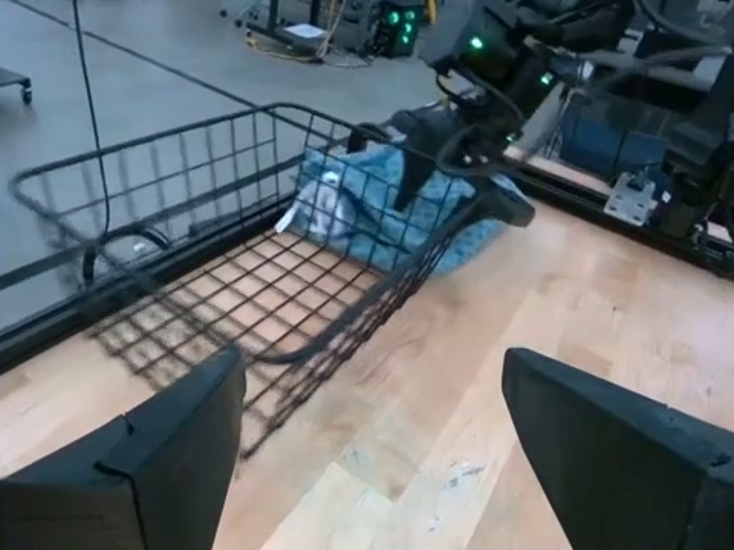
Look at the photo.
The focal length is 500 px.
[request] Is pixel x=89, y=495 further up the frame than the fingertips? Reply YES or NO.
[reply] NO
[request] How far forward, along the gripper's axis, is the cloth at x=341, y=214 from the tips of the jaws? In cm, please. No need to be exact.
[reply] approximately 42 cm
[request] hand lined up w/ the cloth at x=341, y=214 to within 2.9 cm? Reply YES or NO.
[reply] NO
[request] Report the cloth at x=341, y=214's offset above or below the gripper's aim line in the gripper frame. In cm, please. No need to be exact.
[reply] down by 6 cm
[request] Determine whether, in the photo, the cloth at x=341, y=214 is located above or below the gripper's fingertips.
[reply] above
